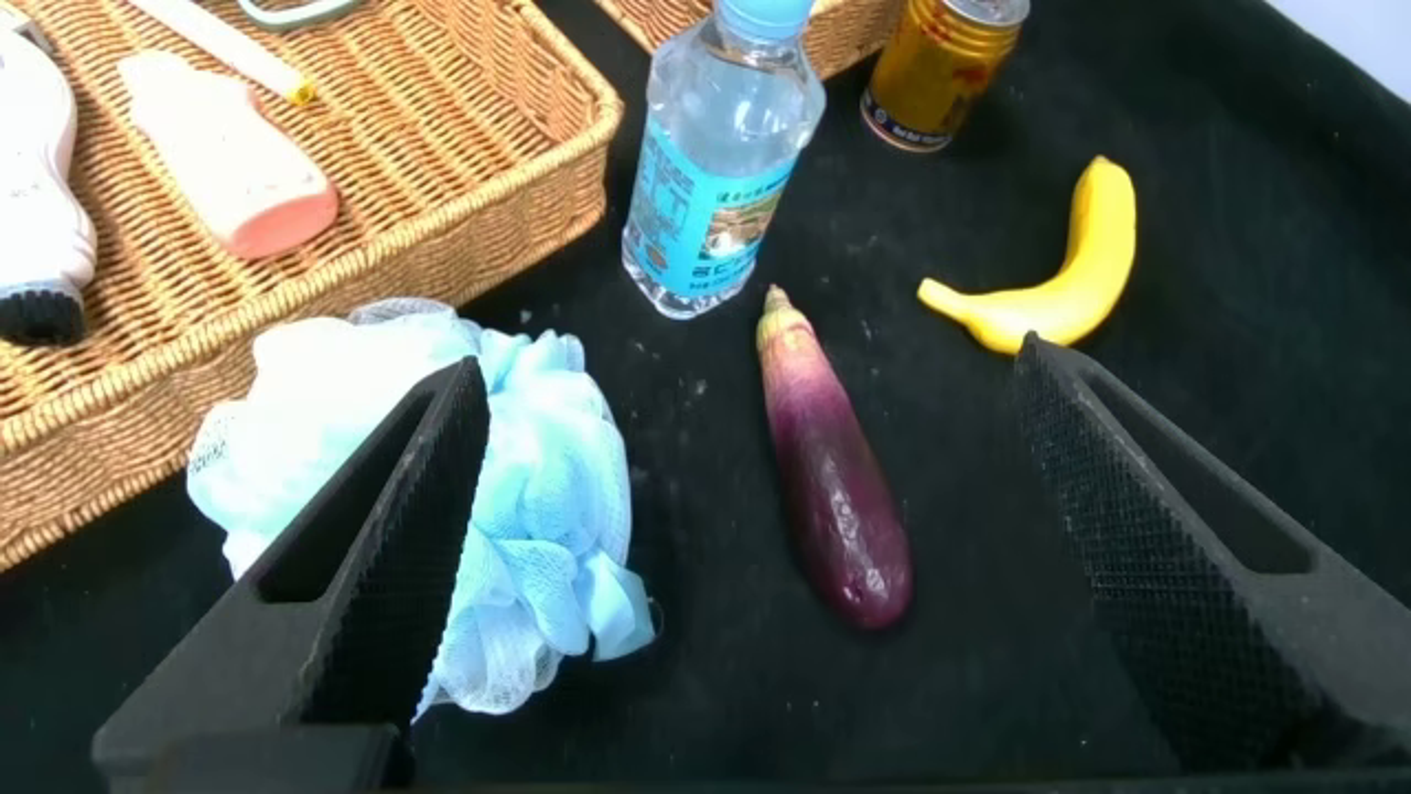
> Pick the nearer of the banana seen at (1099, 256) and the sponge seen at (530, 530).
sponge
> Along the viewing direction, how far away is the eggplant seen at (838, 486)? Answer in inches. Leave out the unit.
11.7
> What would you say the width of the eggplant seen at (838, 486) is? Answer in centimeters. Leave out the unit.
4.0
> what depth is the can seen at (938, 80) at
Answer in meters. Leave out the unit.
0.409
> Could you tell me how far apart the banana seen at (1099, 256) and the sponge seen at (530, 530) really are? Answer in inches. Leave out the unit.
13.9
